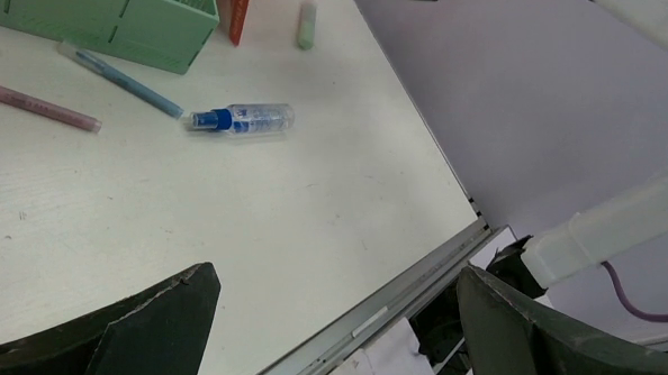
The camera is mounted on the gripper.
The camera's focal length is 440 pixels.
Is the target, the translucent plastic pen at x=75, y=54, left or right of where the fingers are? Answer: Left
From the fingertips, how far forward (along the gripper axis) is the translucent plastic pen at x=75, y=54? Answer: 30 cm
